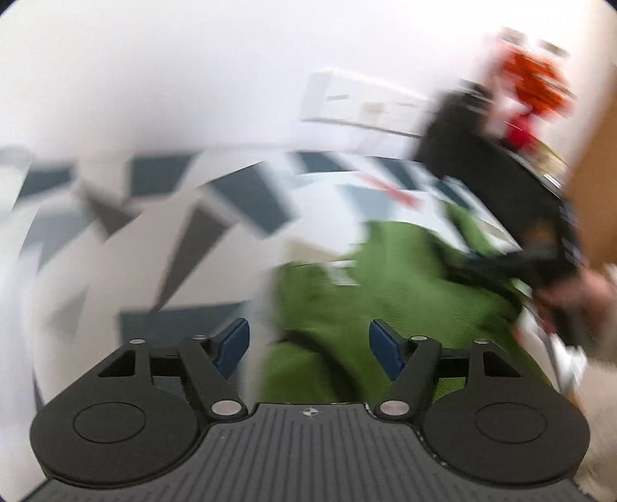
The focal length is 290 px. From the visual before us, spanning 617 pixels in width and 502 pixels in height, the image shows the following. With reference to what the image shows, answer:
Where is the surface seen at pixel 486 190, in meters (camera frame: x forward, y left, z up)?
(0.569, -0.412, 0.151)

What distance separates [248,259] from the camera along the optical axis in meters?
0.28

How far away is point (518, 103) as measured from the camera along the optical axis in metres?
0.51

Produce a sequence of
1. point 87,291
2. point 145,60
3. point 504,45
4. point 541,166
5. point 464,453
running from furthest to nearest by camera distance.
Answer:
point 541,166 > point 504,45 > point 145,60 > point 87,291 > point 464,453

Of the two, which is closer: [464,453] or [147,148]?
[464,453]

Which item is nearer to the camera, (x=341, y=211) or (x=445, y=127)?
(x=341, y=211)

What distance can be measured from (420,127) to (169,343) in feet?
1.98

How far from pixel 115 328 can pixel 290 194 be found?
263 millimetres

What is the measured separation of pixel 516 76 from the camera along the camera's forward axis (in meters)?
0.46

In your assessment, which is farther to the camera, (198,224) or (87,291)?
(198,224)

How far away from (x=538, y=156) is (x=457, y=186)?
0.27m

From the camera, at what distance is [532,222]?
0.49 meters

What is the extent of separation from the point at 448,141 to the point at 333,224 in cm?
37.6

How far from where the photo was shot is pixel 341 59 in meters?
0.38

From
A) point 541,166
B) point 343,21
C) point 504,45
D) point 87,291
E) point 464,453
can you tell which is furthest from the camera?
point 541,166

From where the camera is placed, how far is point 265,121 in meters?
0.41

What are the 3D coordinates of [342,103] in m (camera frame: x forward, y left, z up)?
(0.438, -0.054, 0.256)

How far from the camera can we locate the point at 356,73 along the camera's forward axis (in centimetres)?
40.3

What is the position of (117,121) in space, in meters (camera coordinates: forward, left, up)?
(0.296, 0.263, 0.181)

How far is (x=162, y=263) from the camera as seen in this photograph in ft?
0.79

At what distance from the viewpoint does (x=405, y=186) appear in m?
0.49

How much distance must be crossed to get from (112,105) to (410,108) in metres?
0.53

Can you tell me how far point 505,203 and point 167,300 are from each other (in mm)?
666
